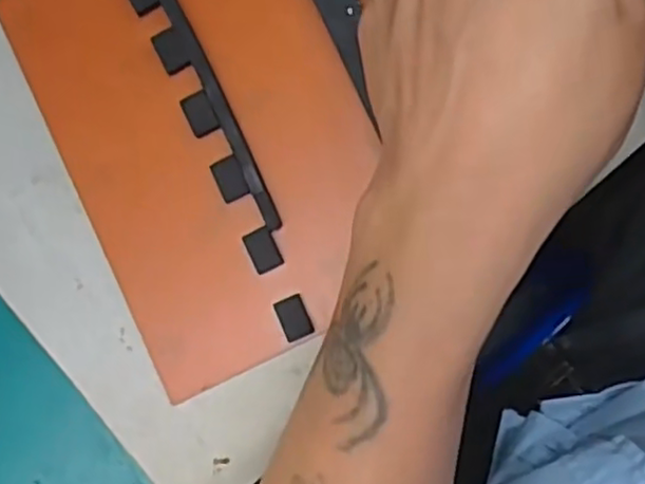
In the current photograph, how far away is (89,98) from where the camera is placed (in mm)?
277

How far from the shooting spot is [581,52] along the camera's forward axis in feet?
0.616

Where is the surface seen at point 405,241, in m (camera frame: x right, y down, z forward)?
(0.023, 0.000, 0.196)

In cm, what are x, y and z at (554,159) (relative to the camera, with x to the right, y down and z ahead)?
(6.1, -2.2, 18.7)

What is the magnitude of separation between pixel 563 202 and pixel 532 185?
1.1cm

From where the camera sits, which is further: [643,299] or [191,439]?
[643,299]

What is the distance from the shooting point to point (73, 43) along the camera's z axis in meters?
0.279

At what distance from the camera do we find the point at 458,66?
193 millimetres

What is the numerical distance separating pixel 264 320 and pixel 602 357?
0.288 meters

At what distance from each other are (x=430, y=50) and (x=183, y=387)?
14.9 cm

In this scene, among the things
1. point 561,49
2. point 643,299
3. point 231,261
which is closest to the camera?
point 561,49

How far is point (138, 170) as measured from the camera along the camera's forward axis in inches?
10.63

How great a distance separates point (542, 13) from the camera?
18.7cm

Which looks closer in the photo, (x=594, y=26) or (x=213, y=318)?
(x=594, y=26)

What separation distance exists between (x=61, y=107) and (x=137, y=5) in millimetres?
48

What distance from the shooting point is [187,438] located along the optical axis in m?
0.264

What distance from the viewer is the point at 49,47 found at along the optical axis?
0.919ft

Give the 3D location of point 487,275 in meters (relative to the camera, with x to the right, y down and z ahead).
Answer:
(0.043, 0.009, 0.188)

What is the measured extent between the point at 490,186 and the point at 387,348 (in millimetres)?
52

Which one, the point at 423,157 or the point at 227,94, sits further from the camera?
the point at 227,94

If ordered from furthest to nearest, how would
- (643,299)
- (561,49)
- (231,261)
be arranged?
(643,299)
(231,261)
(561,49)

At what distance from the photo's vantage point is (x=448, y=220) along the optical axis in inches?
7.49

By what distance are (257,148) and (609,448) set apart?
0.198 meters
